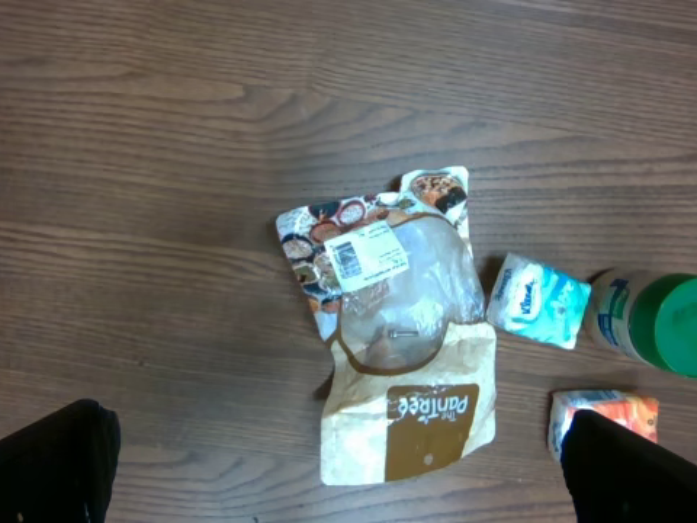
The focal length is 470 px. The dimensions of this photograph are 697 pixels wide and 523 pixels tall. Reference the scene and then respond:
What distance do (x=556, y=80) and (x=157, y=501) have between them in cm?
45.6

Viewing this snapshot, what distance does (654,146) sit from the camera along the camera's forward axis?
379 mm

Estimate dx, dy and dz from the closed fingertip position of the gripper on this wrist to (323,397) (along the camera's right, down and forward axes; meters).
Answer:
(-0.017, 0.073, 0.275)

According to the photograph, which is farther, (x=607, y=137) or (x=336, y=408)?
(x=607, y=137)

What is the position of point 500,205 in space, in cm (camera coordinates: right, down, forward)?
(11.9, -4.4, 37.2)

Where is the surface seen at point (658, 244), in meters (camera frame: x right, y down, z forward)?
(0.250, -0.013, 0.383)

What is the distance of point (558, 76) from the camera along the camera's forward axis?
0.370 m

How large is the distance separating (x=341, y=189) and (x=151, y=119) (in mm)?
152

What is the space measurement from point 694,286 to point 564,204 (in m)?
0.110

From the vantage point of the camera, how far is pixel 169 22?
0.347 meters

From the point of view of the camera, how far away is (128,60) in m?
0.347

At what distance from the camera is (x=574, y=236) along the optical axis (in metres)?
0.378

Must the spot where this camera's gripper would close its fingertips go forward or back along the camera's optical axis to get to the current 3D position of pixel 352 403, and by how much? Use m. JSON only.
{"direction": "forward", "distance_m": 0.230}

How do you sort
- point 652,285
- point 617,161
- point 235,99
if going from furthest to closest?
1. point 617,161
2. point 235,99
3. point 652,285

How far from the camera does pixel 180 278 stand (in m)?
0.358

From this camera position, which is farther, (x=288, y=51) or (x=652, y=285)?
(x=288, y=51)

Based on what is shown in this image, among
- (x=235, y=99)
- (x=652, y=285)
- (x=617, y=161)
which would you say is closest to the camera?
(x=652, y=285)

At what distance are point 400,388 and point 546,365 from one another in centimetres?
13.6

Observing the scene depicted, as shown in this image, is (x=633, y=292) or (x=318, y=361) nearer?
(x=633, y=292)

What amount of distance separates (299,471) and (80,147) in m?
0.301

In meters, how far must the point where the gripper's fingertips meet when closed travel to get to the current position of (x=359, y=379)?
0.249

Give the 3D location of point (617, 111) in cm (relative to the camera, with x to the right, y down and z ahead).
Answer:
(21.3, -11.9, 37.5)

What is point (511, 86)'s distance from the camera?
1.207 feet

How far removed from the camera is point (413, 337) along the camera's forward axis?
35.2cm

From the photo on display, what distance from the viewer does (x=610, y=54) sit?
37.2 cm

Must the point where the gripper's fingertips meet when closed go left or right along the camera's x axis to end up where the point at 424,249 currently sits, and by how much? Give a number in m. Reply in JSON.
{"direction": "right", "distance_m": 0.057}

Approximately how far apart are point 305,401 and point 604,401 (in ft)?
0.755
